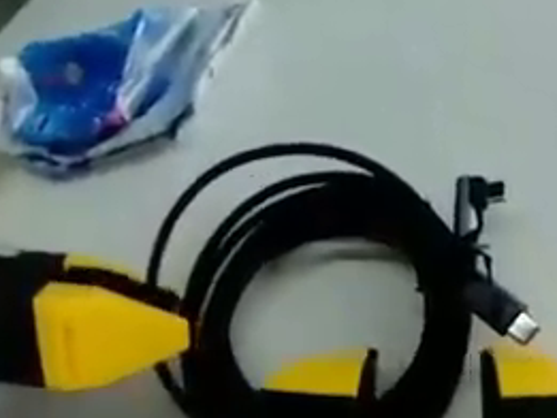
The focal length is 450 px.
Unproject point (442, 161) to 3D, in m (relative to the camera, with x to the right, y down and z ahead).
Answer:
(0.063, -0.018, 0.162)

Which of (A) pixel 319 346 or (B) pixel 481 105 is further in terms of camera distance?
(B) pixel 481 105

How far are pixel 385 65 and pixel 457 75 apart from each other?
3.7cm

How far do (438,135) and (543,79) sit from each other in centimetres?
5.5

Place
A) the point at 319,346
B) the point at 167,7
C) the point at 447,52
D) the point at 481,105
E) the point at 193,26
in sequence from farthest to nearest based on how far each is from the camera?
the point at 167,7 → the point at 193,26 → the point at 447,52 → the point at 481,105 → the point at 319,346

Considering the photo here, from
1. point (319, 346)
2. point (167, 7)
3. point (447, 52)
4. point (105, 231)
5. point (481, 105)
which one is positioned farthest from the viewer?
point (167, 7)

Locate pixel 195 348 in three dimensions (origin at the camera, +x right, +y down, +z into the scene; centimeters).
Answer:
(-3.2, 4.9, 15.3)

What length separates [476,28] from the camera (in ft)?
0.641

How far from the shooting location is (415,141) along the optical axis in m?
0.172

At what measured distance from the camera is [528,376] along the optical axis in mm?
82

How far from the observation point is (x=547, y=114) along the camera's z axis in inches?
6.02

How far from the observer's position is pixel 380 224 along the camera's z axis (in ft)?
0.479

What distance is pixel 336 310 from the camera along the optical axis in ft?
0.487

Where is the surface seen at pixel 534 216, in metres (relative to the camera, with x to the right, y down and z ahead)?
(0.086, 0.004, 0.134)

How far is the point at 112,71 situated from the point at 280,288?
185 millimetres

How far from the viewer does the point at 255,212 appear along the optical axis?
171mm

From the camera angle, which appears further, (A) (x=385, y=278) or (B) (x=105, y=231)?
(B) (x=105, y=231)

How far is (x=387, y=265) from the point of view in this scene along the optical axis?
149 mm

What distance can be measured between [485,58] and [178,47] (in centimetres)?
18.3

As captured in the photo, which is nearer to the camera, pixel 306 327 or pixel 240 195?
pixel 306 327

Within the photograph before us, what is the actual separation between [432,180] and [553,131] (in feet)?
0.175

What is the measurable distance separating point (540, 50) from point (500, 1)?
0.049 meters

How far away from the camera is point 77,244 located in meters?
0.226
